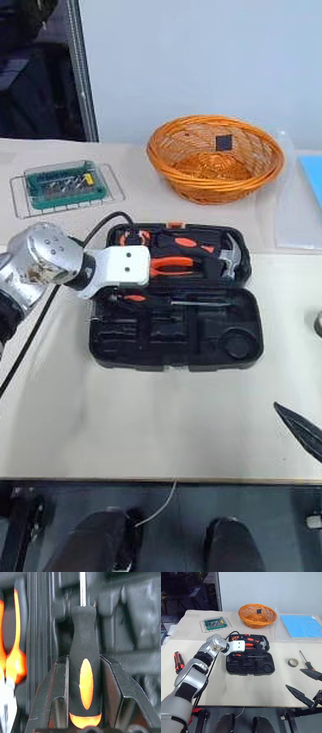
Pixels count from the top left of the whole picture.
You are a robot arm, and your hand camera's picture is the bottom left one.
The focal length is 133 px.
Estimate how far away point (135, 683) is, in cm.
6.4
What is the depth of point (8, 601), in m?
0.130
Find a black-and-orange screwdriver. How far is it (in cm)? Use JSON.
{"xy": [83, 682], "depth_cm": 7.7}
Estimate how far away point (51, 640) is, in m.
0.106
